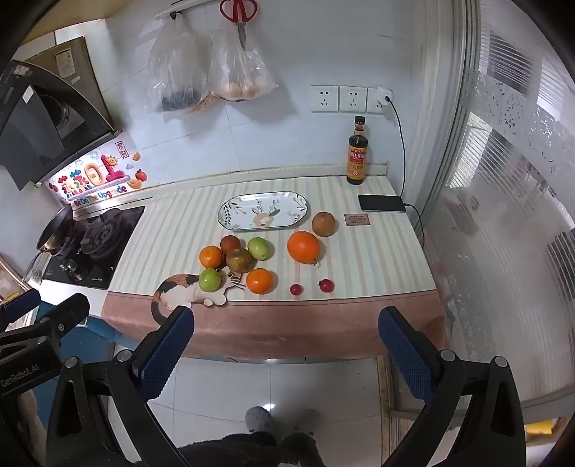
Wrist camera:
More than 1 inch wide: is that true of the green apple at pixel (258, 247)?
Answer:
yes
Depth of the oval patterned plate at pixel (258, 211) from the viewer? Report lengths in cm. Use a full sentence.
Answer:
In this image, the depth of the oval patterned plate at pixel (258, 211) is roughly 69.8 centimeters.
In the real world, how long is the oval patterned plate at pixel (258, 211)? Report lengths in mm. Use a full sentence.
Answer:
In the real world, the longest dimension of the oval patterned plate at pixel (258, 211) is about 283 millimeters.
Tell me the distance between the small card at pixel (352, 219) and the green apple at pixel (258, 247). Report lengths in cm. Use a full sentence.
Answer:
A string stretched from the small card at pixel (352, 219) to the green apple at pixel (258, 247) would measure 29.5 centimeters.
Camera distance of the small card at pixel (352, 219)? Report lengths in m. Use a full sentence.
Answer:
Measured from the camera, the small card at pixel (352, 219) is 0.650 meters away.
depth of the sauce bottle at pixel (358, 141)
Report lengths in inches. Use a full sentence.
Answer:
Along the camera's viewing axis, the sauce bottle at pixel (358, 141) is 24.7 inches out.
